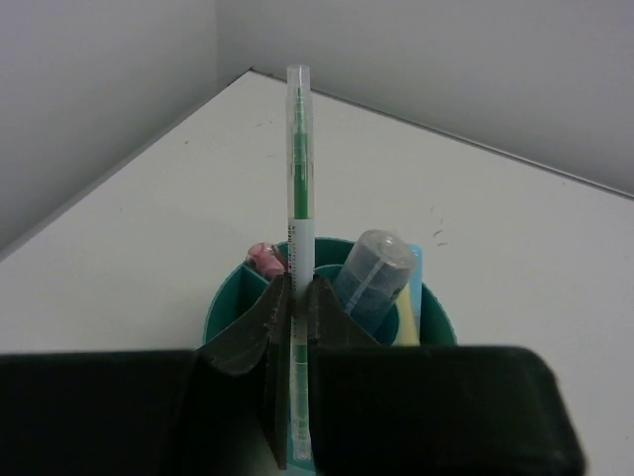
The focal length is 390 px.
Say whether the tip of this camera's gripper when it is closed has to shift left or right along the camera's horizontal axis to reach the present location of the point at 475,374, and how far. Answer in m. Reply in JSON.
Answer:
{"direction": "right", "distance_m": 0.020}

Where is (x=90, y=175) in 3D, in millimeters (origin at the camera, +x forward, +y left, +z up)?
(498, 297, 82)

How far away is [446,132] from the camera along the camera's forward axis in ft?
1.999

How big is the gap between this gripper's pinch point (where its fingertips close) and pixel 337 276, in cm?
6.2

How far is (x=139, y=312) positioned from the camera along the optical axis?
31.1cm

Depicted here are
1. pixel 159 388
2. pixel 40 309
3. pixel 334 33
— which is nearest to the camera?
pixel 159 388

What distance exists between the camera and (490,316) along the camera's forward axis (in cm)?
36.1

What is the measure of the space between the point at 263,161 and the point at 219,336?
15.58 inches

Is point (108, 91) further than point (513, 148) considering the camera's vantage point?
No

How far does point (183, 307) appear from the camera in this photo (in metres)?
0.320

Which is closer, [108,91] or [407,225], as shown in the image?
[407,225]

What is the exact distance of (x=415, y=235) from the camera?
0.420 metres

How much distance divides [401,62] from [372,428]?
2.096 ft

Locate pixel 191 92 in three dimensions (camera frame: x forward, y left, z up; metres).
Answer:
(0.637, 0.213, 0.241)

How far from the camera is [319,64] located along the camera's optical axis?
63.5cm

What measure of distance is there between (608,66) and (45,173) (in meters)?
0.713

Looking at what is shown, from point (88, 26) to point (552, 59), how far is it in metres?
0.580

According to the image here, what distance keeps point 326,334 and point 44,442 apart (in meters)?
0.064

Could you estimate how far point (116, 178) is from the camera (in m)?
0.407

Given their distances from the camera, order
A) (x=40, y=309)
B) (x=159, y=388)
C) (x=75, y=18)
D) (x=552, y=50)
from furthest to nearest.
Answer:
1. (x=552, y=50)
2. (x=75, y=18)
3. (x=40, y=309)
4. (x=159, y=388)

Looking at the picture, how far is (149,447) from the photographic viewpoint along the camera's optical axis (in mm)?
32

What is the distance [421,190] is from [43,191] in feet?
1.460

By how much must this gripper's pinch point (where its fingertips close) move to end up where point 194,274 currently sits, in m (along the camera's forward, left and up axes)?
(0.195, 0.105, -0.013)

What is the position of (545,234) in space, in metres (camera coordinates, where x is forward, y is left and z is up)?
(0.457, -0.266, 0.005)

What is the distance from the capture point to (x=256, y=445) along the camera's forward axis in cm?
6.6

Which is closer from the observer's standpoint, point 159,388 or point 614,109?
point 159,388

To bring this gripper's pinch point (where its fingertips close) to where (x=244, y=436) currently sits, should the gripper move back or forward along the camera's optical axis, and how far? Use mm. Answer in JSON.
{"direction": "back", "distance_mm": 90}
